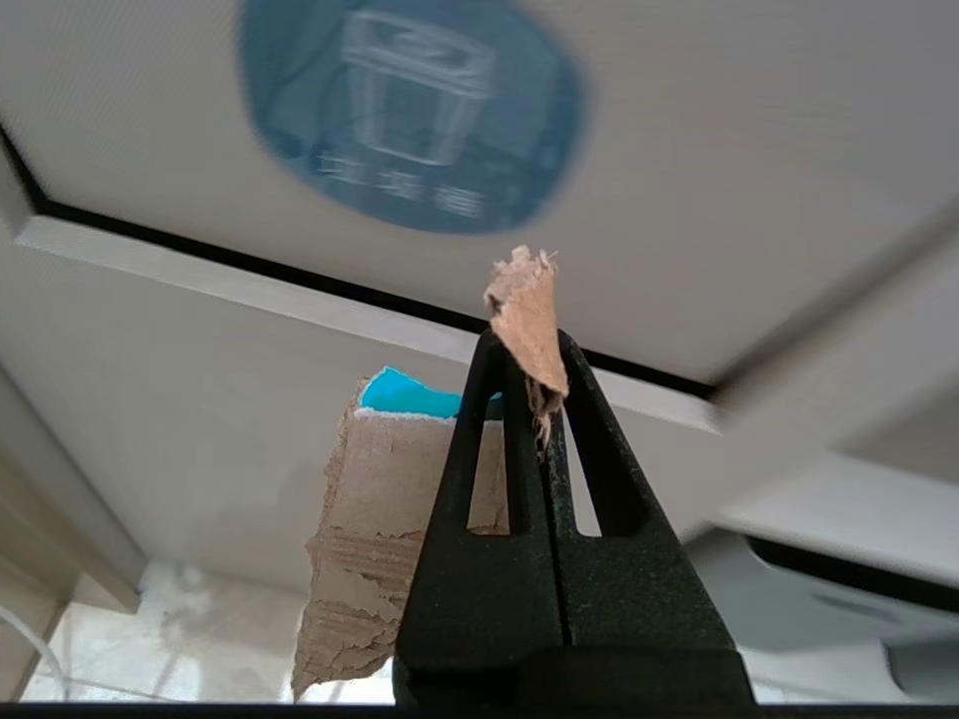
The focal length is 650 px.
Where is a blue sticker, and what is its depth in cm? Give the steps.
Pixel: (417, 96)
Edge pixels: (251, 116), (581, 116)
Size in the image = 581 − 251 = 330 px
True size ≈ 9.9 cm
Distance = focal length × true size / size in the image = 650 × 9.9 / 330 = 19.5 cm
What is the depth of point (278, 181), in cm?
22.1
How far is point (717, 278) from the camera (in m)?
0.23
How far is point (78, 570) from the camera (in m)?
0.56
